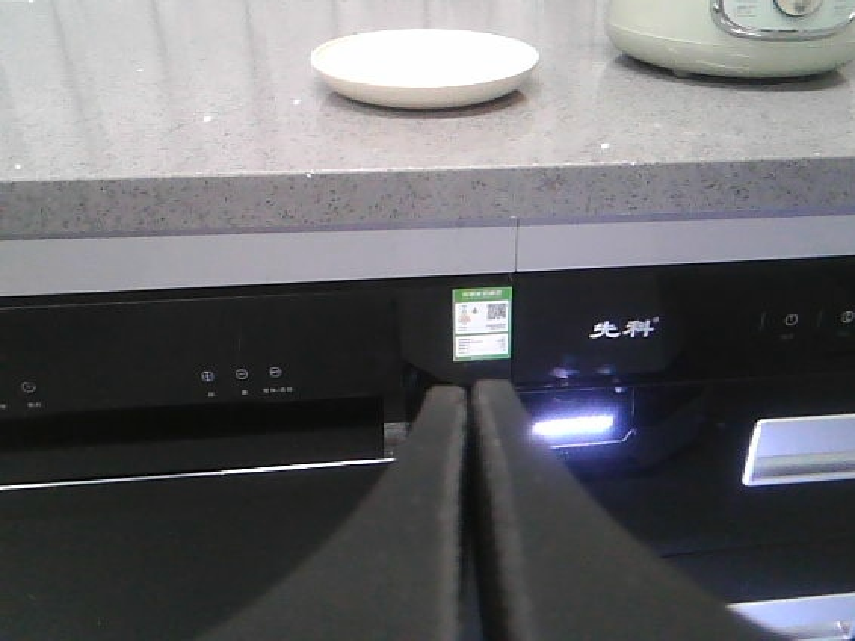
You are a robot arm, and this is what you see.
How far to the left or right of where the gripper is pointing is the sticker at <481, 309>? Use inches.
0.7 in right
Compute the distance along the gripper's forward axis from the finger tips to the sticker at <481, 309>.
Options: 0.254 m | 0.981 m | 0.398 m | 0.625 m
0.398 m
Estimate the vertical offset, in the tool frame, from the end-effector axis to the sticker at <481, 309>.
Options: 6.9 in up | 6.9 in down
6.9 in down
